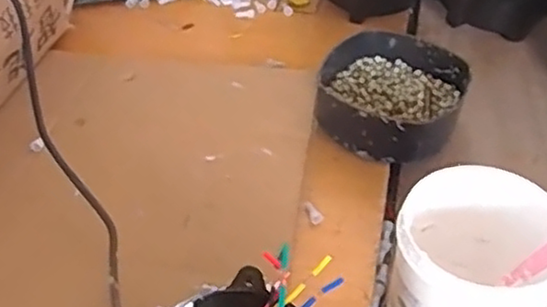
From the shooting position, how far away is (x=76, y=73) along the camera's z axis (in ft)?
2.04

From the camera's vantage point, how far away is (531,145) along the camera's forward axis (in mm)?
586

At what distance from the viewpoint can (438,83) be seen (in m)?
0.60

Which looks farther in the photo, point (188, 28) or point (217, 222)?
point (188, 28)

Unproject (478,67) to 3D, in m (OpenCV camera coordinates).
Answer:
(0.206, -0.087, 0.669)

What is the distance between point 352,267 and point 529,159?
20.5cm

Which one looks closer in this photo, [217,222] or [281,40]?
[217,222]

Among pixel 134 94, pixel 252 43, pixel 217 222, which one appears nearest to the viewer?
pixel 217 222

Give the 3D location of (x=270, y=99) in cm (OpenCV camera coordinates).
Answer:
(-0.3, -4.9, 59.3)

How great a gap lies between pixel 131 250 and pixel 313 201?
0.478ft

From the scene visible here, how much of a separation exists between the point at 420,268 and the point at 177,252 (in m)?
0.19

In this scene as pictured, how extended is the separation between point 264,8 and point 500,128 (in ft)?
0.95

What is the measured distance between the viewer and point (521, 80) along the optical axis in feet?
2.15

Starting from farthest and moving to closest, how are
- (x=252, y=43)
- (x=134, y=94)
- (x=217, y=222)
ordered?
(x=252, y=43) → (x=134, y=94) → (x=217, y=222)

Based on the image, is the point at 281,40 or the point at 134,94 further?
the point at 281,40

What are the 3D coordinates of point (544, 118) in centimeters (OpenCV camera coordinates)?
(24.9, -3.3, 61.3)

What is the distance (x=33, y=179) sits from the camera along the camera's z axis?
0.53 metres

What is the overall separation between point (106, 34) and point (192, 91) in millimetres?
144

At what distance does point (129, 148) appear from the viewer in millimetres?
547

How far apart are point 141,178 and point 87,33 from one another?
235 millimetres

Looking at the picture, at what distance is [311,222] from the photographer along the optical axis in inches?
19.94

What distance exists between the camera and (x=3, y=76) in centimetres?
56.3

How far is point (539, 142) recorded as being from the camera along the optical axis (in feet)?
1.93
